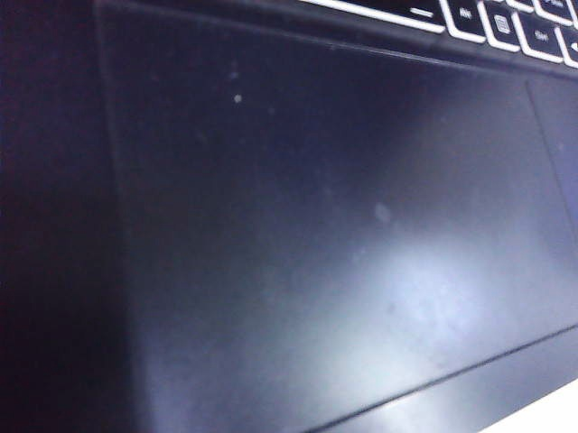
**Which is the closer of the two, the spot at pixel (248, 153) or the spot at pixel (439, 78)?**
That's the spot at pixel (248, 153).

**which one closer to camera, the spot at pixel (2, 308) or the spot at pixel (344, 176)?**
Closer: the spot at pixel (2, 308)

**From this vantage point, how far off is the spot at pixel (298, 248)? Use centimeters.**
The spot at pixel (298, 248) sits about 6.9cm away.

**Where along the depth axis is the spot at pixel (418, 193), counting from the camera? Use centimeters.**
It's roughly 8.5cm from the lens.

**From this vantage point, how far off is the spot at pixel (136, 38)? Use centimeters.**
The depth is 6.6cm.

